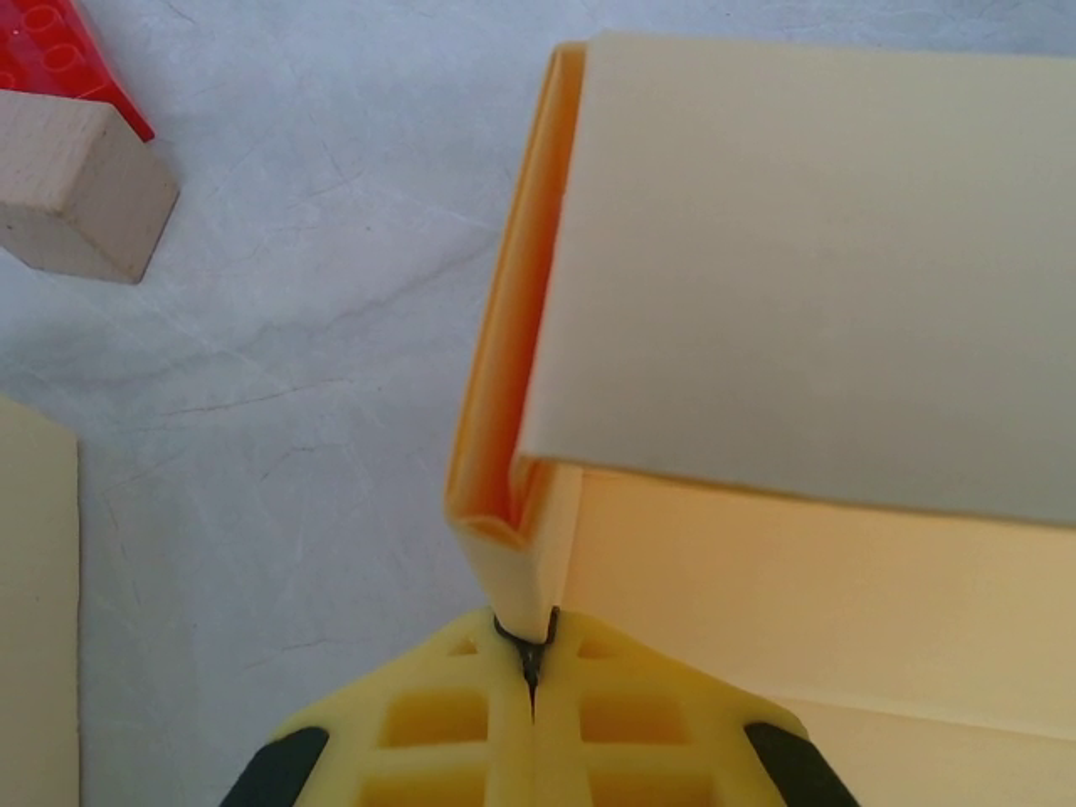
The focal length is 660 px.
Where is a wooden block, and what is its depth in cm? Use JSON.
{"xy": [88, 197], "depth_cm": 14.3}
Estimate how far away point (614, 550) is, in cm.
13.2
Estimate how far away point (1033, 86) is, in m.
0.06
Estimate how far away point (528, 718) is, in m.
0.06
